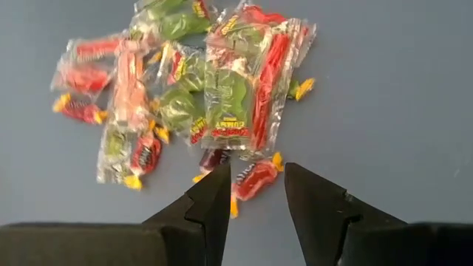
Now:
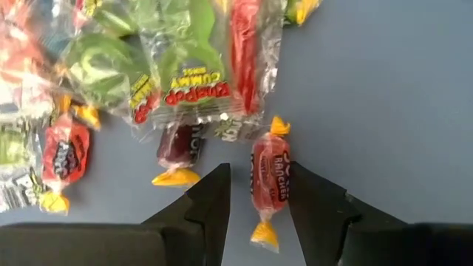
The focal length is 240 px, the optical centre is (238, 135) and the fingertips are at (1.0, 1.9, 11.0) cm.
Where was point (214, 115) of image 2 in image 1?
[237, 146]
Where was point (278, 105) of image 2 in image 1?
[279, 147]
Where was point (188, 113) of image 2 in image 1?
[222, 142]
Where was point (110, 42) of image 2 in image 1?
[185, 95]
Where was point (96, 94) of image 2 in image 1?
[170, 123]
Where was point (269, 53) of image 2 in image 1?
[275, 114]
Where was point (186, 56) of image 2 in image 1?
[227, 110]
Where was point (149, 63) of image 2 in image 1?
[206, 112]
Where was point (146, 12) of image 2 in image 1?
[210, 85]
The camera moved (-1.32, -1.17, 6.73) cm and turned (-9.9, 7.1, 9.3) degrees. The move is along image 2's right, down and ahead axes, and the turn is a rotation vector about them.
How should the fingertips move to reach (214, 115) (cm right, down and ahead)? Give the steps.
Same point in image 1: (237, 146)
Lens distortion: small
Corrected for the turn = (237, 146) rotated by (9.9, -7.1, -9.3) degrees = (205, 107)
Shift in x = 205 - 214 = -9 px, too small to triangulate
Estimated depth ~ 9.9 cm
Right of the camera = (x - centre x) * depth / focal length = (214 - 238) * 9.9 / 240 = -1.0 cm
Down from the camera = (y - centre y) * depth / focal length = (115 - 135) * 9.9 / 240 = -0.8 cm
From the fingertips = (right, down, depth) - fingertips = (-1.0, -0.8, 9.9) - (1.0, 1.9, 11.0) = (-2.0, -2.7, -1.1) cm
If I closed now, would that point be between the fingertips? no
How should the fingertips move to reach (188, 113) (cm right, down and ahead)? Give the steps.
Same point in image 1: (222, 142)
Lens distortion: small
Corrected for the turn = (222, 142) rotated by (9.9, -7.1, -9.3) degrees = (189, 105)
Shift in y = 105 - 113 = -8 px, too small to triangulate
Estimated depth ~ 9.9 cm
Right of the camera = (x - centre x) * depth / focal length = (188 - 238) * 9.9 / 240 = -2.1 cm
Down from the camera = (y - centre y) * depth / focal length = (113 - 135) * 9.9 / 240 = -0.9 cm
From the fingertips = (right, down, depth) - fingertips = (-2.1, -0.9, 9.9) - (1.0, 1.9, 11.0) = (-3.1, -2.8, -1.1) cm
If I closed now, would that point be between the fingertips? no
